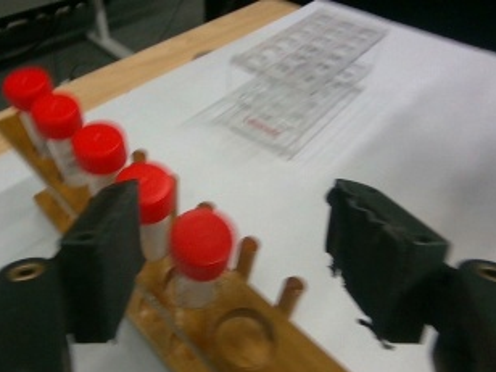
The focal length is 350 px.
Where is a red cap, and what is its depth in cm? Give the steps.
Position in the image: (28, 84)
Opposite edges: (8, 101), (45, 69)
Apparent size = √((45 - 8)² + (101 - 69)²) = 49 px
Real size ≈ 2.3 cm
Depth = focal length · real size / apparent size = 350 · 2.3 / 49 = 16.4 cm
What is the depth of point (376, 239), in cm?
7.6
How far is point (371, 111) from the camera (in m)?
0.376
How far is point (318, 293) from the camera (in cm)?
23.6
